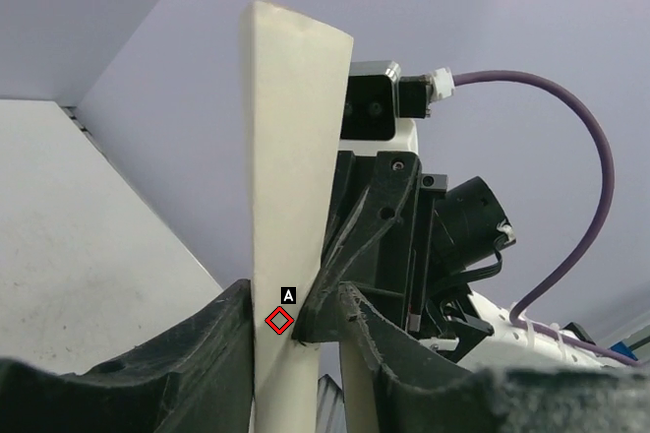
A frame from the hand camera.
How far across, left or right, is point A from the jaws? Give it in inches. Left 0.2 in
